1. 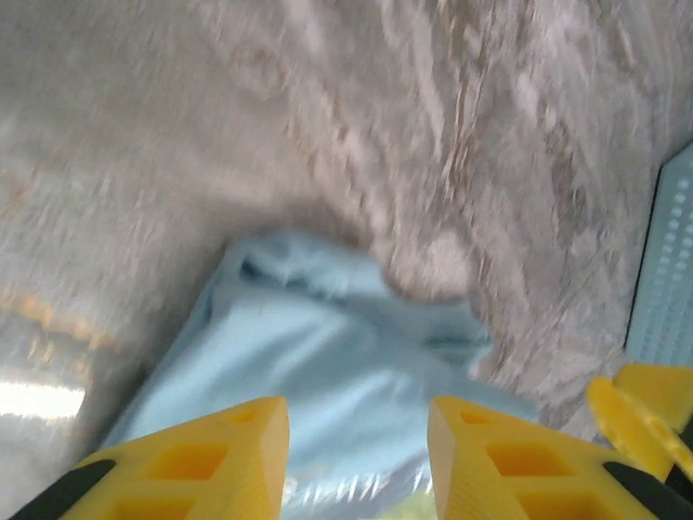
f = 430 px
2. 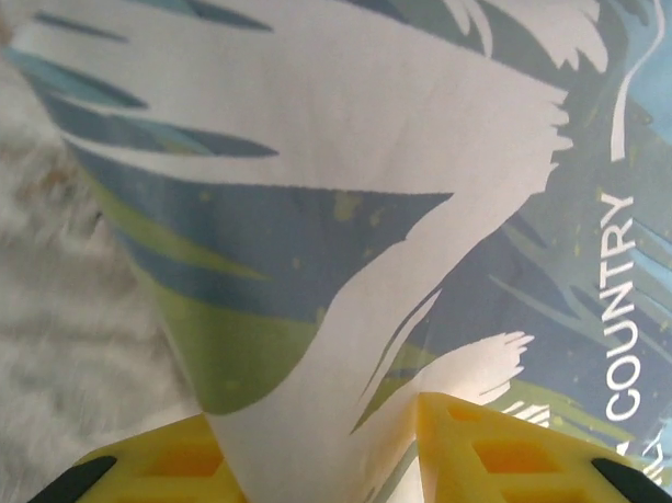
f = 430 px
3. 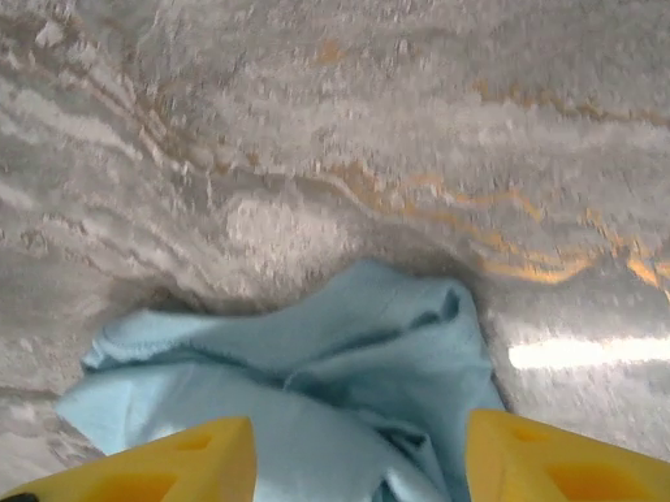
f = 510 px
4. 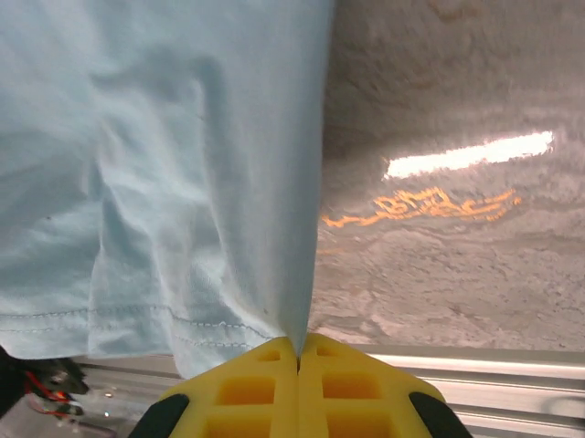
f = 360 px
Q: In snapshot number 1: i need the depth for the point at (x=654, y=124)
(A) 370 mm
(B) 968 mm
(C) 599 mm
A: (A) 370 mm
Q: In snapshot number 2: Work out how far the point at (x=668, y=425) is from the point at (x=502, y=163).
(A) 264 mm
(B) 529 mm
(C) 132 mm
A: (C) 132 mm
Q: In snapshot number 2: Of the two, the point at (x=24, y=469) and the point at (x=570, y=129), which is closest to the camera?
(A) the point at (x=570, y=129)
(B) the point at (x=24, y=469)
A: (B) the point at (x=24, y=469)
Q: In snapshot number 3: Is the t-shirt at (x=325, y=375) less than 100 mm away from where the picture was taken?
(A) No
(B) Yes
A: (A) No
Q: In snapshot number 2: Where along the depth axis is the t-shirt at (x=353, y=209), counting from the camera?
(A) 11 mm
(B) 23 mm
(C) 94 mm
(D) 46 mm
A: (C) 94 mm
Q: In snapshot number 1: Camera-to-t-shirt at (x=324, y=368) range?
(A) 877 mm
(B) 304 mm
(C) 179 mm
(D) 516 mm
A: (C) 179 mm
